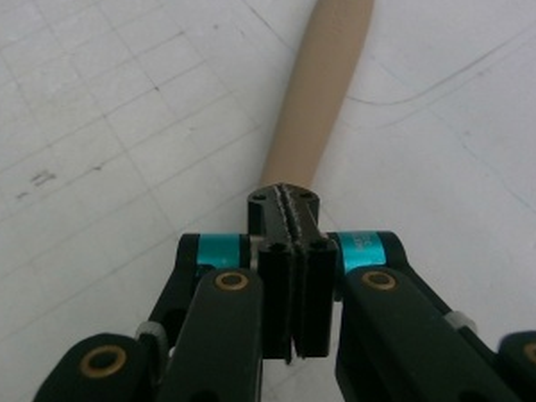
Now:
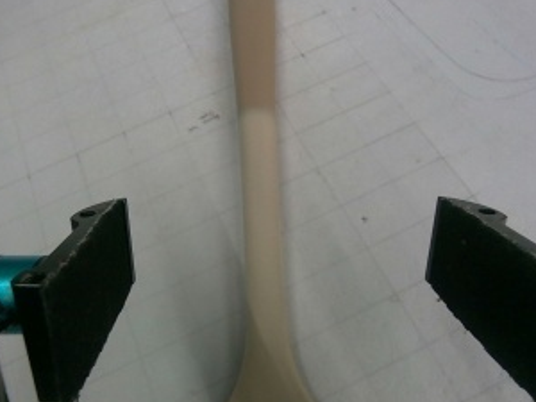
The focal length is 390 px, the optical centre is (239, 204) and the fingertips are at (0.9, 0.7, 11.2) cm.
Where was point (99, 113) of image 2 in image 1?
out of view
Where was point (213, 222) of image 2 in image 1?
[47, 319]
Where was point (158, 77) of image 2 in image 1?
out of view
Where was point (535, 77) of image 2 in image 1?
[416, 98]
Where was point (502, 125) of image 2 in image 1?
[385, 159]
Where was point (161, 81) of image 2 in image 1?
out of view
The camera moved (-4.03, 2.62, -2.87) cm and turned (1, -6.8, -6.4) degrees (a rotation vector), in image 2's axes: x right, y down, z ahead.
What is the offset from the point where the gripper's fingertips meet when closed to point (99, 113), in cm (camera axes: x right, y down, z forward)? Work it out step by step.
In image 1: out of view, so can't triangulate
Estimated depth ≈ 19.0 cm
Right of the camera = (x − centre x) × depth / focal length = (99 − 239) × 19.0 / 390 = -6.8 cm
Down from the camera = (y − centre y) × depth / focal length = (113 − 204) × 19.0 / 390 = -4.4 cm
Offset = (right, down, depth) − fingertips = (-6.8, -4.4, 19.0) − (0.9, 0.7, 11.2) = (-7.7, -5.1, 7.8) cm
If I closed now, would that point be between the fingertips? no
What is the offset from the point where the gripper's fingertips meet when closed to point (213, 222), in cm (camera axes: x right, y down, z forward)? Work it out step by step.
In image 1: (47, 319)
Lens distortion: small
Without the rotation = (47, 319) rotated by (-1, 6.8, 6.4) degrees = (90, 302)
Shift in x = 90 − 213 = -123 px
Pixels from centre = 90 − 239 = -149 px
Depth = (focal length × move right − pixels from centre × move ahead) / shift = (390 × (-4.03) − (-149) × (-2.87)) / (-123) = (-1571.7 − 427.63) / (-123) = -1999.33 / (-123) = 16.3 cm
Right of the camera = (x − centre x) × depth / focal length = (213 − 239) × 16.3 / 390 = -1.1 cm
Down from the camera = (y − centre y) × depth / focal length = (222 − 204) × 16.3 / 390 = 0.8 cm
Offset = (right, down, depth) − fingertips = (-1.1, 0.8, 16.3) − (0.9, 0.7, 11.2) = (-2.0, 0.1, 5.1) cm
If I closed now, would that point be between the fingertips? no
